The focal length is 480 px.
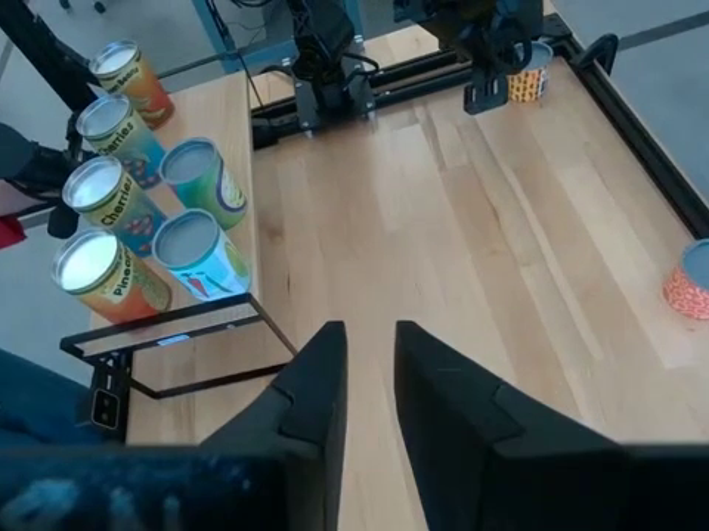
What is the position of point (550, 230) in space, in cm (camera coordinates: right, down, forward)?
(24.3, -4.4, 61.5)

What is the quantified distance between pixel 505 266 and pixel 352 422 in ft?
0.870

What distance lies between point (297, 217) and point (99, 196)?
30.8 centimetres

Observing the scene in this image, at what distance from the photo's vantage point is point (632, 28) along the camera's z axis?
77.17 inches

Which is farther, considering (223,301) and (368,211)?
(368,211)

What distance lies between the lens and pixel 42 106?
2659mm

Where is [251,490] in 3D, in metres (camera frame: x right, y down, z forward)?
(-0.007, 0.016, 0.033)

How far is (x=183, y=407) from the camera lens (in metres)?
0.585

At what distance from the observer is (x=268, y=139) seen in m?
0.804

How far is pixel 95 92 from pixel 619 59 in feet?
6.241

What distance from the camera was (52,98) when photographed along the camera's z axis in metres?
2.682

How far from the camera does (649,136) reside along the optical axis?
0.647 metres

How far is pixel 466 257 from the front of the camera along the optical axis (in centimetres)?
61.9

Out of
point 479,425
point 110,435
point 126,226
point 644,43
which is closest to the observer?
point 479,425

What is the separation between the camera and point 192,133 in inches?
24.71

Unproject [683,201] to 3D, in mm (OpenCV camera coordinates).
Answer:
(387, -76, 591)

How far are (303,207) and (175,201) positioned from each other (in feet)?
0.683

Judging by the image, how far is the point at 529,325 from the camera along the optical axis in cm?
55.7

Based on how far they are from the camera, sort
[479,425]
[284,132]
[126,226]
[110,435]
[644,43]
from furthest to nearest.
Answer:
1. [644,43]
2. [284,132]
3. [110,435]
4. [126,226]
5. [479,425]

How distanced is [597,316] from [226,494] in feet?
1.919

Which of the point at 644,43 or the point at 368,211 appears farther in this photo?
the point at 644,43

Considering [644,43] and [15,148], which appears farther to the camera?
[644,43]

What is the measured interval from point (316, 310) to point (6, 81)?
345.5 centimetres
